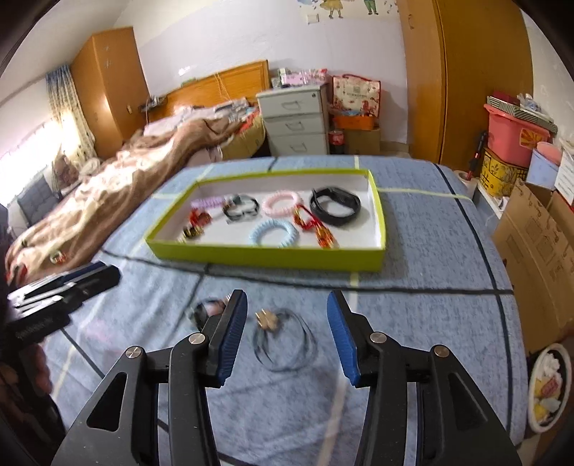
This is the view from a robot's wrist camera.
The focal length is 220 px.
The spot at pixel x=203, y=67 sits 1440 millimetres from the camera.
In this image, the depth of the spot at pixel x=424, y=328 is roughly 142 millimetres.
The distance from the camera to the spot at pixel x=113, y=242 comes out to 311 millimetres.
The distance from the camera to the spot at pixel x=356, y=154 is 1492 millimetres.
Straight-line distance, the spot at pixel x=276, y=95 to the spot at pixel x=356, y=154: 730 millimetres.
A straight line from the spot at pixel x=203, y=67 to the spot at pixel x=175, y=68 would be 355 millimetres long.
